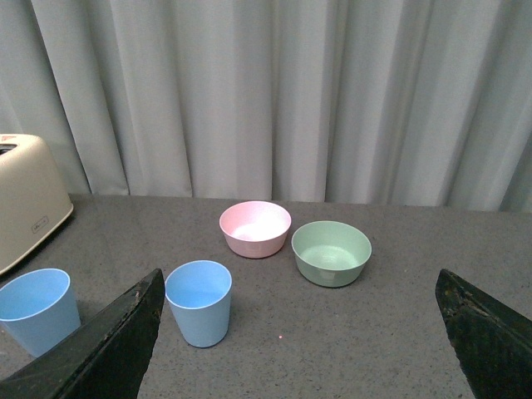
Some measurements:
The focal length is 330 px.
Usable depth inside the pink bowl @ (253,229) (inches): 1.7
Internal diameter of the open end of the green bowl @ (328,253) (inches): 4.4
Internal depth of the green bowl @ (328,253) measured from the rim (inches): 1.7
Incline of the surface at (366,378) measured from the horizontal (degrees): 0
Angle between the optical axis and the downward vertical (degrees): 61
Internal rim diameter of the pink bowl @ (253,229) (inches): 4.5
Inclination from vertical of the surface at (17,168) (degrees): 7
